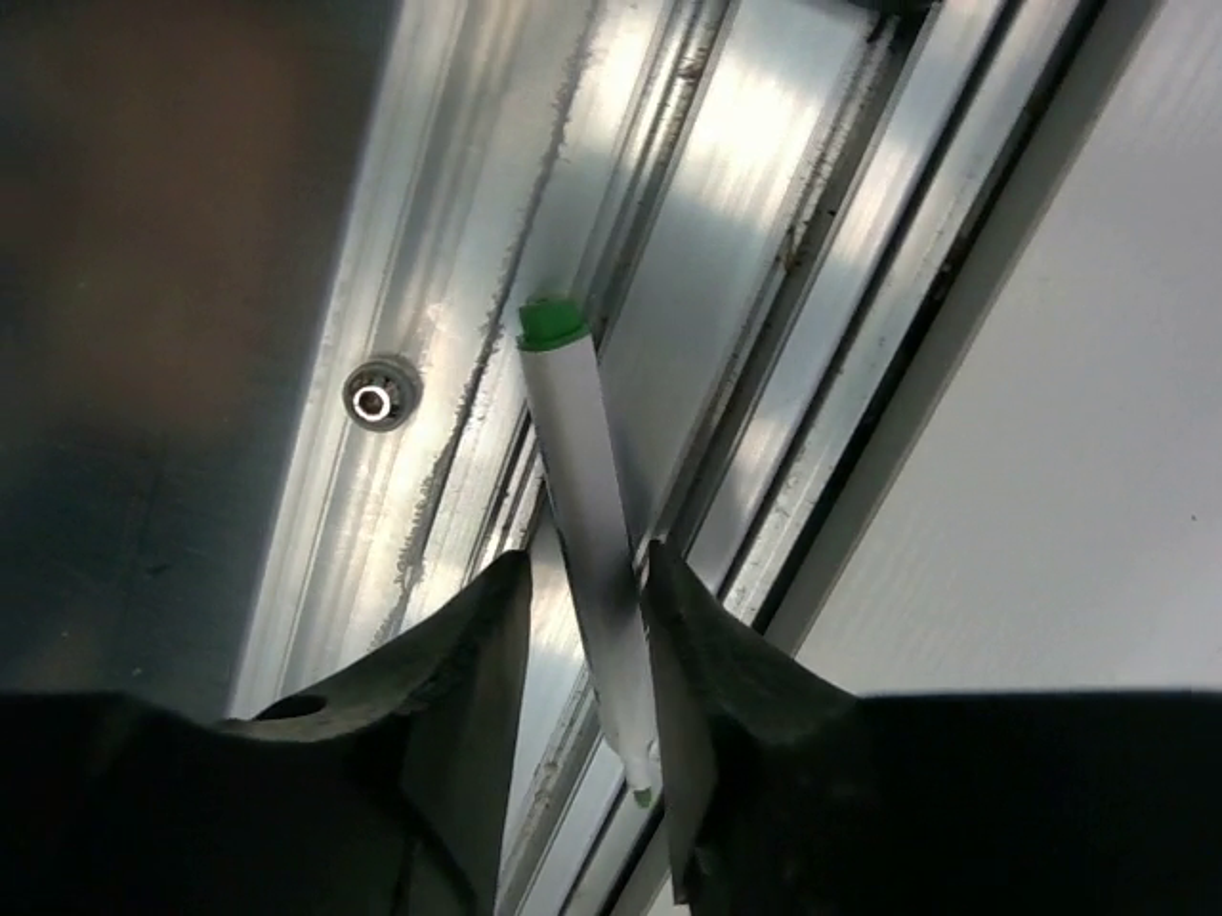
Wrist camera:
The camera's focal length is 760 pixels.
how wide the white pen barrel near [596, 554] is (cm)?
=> 1.2 centimetres
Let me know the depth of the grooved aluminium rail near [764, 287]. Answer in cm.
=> 13.2 centimetres
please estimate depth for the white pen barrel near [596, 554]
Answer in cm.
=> 13.9 centimetres
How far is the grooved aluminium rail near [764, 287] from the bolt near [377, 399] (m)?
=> 0.073 metres
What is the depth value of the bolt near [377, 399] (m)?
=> 0.138 metres
